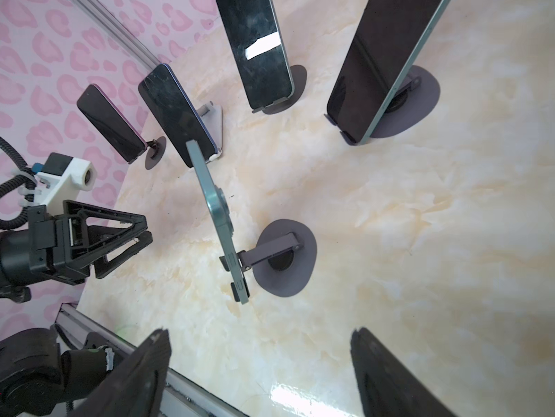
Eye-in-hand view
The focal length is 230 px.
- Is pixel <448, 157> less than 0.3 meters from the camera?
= yes
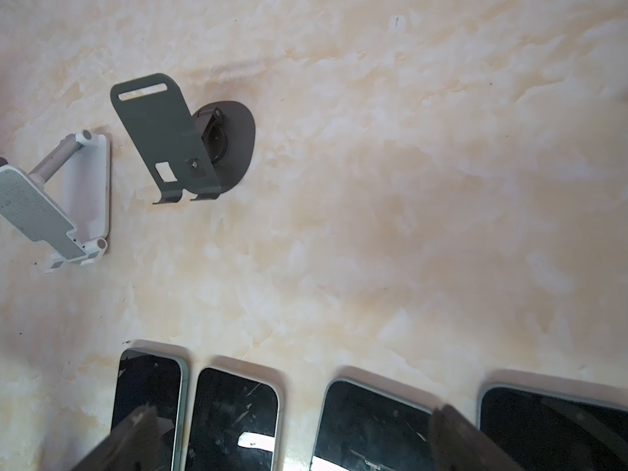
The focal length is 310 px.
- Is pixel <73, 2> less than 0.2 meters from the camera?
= no
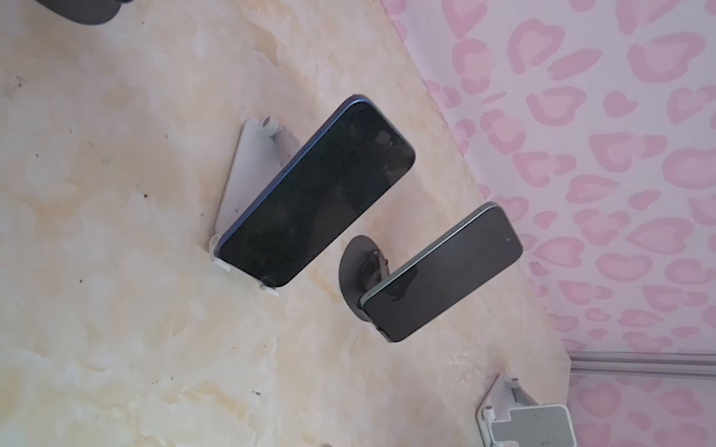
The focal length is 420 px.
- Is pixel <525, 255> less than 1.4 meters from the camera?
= yes
